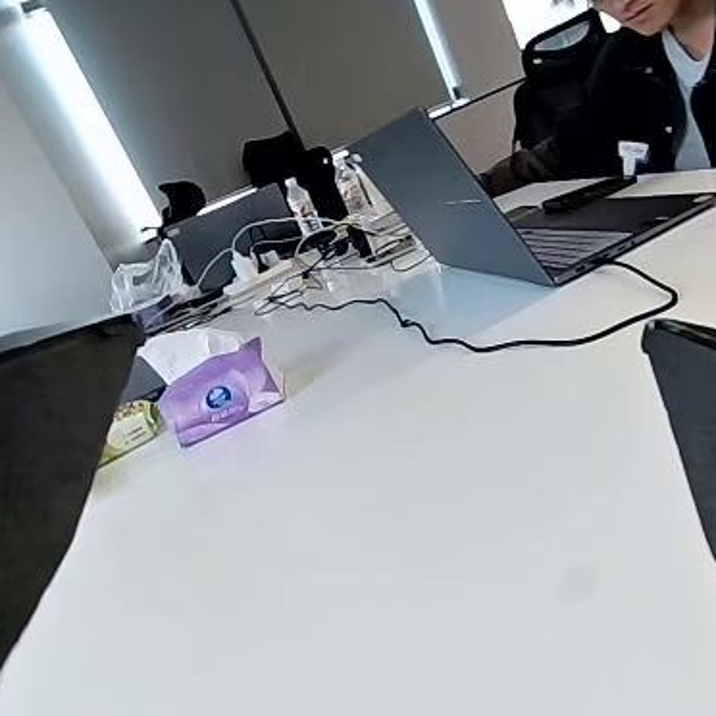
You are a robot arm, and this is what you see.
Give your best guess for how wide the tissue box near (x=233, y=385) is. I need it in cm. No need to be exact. 8 cm
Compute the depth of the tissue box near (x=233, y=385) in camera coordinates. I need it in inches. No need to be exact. 26 in
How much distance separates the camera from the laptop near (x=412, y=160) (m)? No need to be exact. 0.75 m
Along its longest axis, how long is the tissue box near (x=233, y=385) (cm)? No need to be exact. 13 cm
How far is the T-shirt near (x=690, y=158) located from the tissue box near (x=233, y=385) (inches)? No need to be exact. 35 in
